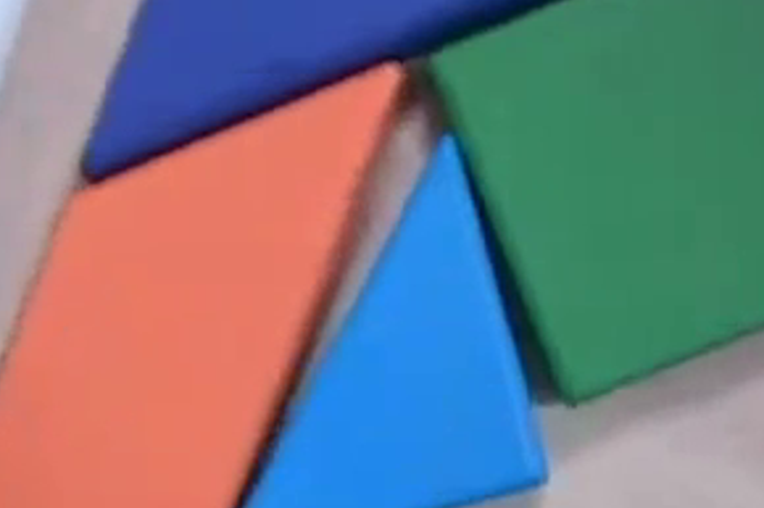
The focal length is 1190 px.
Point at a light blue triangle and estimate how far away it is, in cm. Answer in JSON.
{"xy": [412, 425], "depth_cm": 12.8}
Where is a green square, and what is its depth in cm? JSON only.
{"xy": [659, 127], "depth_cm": 12.6}
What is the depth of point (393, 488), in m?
0.13
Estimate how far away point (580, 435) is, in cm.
13.3
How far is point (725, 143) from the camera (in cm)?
12.6
